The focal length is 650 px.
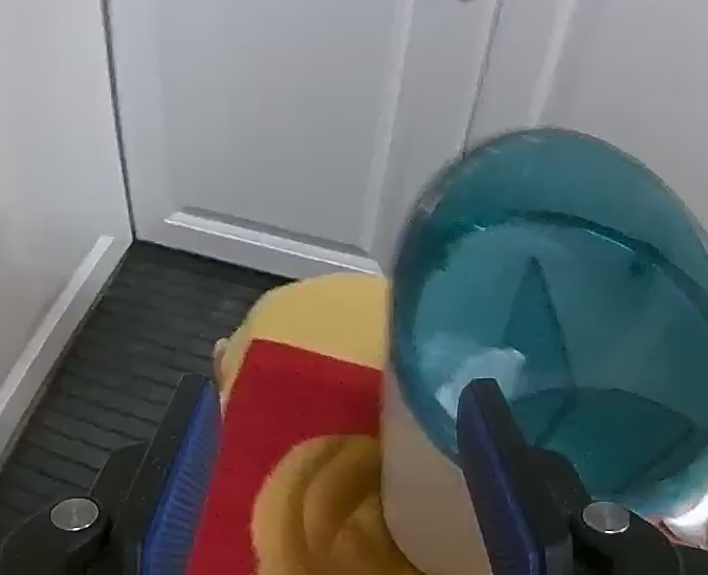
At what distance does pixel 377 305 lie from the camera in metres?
0.340

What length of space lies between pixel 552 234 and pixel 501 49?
0.475 metres

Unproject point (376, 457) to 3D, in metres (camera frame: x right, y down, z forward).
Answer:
(0.010, 0.076, 0.281)

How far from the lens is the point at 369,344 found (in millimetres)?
324

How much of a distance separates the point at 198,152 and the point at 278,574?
0.676 metres

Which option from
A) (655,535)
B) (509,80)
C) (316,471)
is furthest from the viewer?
(509,80)

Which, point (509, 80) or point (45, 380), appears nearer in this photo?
point (509, 80)

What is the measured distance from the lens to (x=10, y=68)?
0.547 metres

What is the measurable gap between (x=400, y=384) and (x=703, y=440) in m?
0.093

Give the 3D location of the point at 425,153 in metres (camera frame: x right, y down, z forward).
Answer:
(0.085, -0.157, 0.746)

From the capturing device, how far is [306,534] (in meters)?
0.251

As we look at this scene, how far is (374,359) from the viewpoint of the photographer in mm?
317

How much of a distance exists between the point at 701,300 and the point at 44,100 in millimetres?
657

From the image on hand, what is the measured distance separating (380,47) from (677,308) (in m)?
0.532

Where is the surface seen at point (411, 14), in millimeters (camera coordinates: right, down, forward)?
(60, -280, 623)

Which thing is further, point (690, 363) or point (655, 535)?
point (690, 363)

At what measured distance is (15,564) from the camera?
0.067 metres

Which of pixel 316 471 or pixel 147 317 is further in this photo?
pixel 147 317

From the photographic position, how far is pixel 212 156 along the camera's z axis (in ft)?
2.693

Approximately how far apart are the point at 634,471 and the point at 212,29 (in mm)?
664

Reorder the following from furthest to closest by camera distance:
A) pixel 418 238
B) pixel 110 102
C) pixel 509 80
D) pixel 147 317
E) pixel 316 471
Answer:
pixel 147 317, pixel 110 102, pixel 509 80, pixel 316 471, pixel 418 238

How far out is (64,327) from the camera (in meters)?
0.791

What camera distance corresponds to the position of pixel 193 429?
4.00 inches
